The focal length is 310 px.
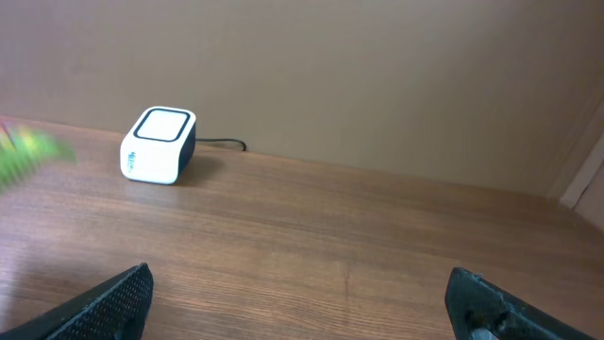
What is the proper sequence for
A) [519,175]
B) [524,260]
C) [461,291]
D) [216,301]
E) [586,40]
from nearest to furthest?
[461,291] < [216,301] < [524,260] < [586,40] < [519,175]

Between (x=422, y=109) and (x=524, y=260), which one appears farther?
(x=422, y=109)

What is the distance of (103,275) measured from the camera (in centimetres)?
30.8

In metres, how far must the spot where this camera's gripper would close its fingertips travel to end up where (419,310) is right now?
0.290

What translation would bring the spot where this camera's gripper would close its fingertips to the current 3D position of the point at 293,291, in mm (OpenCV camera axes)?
(-6, 95, 230)

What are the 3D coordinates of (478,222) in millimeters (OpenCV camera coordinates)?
(301, 90, 513)

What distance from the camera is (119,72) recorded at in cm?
58.2

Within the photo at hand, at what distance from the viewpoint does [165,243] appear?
0.363 metres

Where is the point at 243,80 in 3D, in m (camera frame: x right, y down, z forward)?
(-0.105, -0.167, 0.579)

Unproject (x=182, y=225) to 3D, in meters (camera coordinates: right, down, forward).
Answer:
(-0.152, 0.073, 0.398)

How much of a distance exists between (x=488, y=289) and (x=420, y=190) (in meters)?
0.550

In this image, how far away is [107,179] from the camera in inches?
18.39

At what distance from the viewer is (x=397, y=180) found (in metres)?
0.617

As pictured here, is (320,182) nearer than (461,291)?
No

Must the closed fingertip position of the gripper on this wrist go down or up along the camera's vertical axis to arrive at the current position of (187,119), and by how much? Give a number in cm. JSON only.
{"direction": "up", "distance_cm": 11.8}

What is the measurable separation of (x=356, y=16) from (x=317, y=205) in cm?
32.9

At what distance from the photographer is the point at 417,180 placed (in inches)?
24.66

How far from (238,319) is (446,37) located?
54.7 cm

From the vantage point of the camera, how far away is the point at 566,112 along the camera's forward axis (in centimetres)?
57.7

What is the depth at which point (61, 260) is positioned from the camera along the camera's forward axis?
0.318 metres

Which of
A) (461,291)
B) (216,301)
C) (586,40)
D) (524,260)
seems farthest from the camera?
(586,40)

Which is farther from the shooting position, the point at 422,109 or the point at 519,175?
the point at 519,175

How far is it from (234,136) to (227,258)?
325mm

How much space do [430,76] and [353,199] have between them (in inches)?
10.70

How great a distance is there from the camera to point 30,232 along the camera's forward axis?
1.142 feet

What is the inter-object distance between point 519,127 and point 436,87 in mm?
190

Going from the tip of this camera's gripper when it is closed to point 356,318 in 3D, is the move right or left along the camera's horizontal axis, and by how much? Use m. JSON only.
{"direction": "right", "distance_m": 0.057}
